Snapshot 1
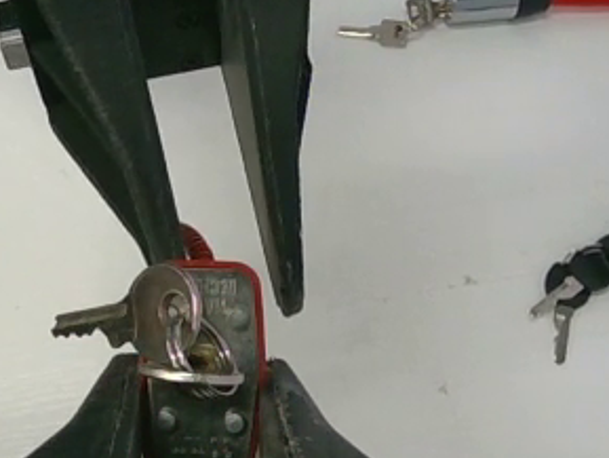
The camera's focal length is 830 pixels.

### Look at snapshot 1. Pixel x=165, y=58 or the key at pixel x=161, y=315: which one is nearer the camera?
the key at pixel x=161, y=315

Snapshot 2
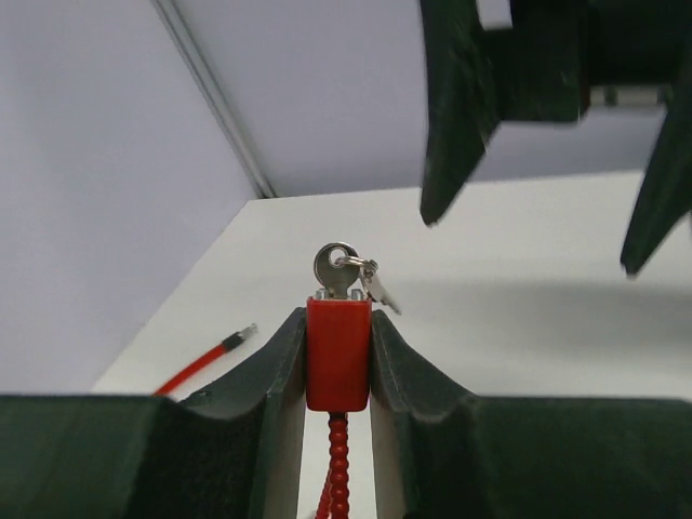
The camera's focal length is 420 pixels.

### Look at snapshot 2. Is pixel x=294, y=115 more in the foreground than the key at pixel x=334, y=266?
nope

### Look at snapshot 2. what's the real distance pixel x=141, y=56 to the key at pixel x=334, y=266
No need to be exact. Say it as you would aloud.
six hundred seventy-four millimetres

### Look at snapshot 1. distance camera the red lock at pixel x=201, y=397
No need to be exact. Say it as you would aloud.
one hundred eighteen millimetres

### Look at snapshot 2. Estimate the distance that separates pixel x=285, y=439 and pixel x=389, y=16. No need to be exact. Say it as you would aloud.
six hundred eleven millimetres

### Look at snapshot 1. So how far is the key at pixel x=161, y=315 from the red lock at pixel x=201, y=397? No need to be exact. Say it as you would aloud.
fourteen millimetres

